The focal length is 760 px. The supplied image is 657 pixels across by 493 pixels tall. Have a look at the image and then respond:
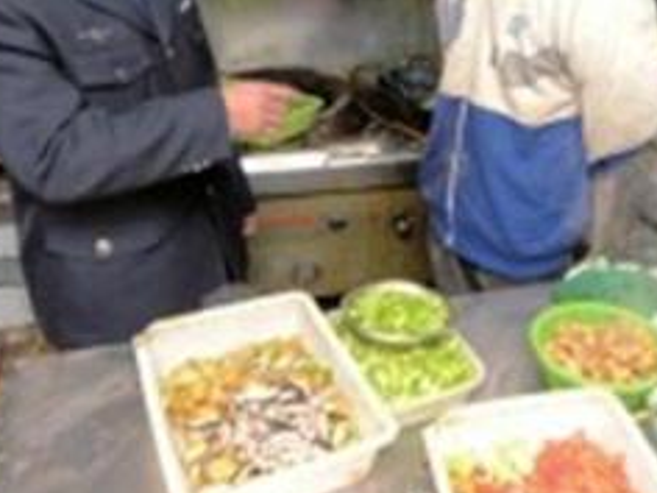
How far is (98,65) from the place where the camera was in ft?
6.99

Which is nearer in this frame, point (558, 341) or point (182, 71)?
point (558, 341)

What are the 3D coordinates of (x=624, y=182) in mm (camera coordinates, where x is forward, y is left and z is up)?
(2919, -1219, 259)

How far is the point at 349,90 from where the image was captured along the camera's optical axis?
395cm

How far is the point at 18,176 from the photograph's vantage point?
200 cm

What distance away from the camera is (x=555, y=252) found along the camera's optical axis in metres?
2.53

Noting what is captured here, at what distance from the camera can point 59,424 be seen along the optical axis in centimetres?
169

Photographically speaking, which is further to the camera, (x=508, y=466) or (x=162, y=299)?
(x=162, y=299)

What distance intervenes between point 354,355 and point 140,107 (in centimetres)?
83

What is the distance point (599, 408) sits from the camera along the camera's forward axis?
141cm

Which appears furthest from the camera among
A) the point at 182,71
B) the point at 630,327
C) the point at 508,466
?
the point at 182,71

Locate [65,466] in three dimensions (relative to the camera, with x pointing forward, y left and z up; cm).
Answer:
(158, 46, -40)

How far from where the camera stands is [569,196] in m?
2.45

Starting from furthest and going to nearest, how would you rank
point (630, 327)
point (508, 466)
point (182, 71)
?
point (182, 71) → point (630, 327) → point (508, 466)

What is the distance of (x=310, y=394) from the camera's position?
5.06ft

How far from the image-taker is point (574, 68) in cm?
222

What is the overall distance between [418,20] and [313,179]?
1.38 metres

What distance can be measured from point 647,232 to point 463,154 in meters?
1.30

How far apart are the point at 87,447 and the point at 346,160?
2.02m

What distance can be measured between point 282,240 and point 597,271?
6.40ft

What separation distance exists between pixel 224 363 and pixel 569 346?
0.73 meters

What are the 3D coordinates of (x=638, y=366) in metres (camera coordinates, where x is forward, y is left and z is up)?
(1.53, -0.66, -0.26)

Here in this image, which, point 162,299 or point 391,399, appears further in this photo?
point 162,299
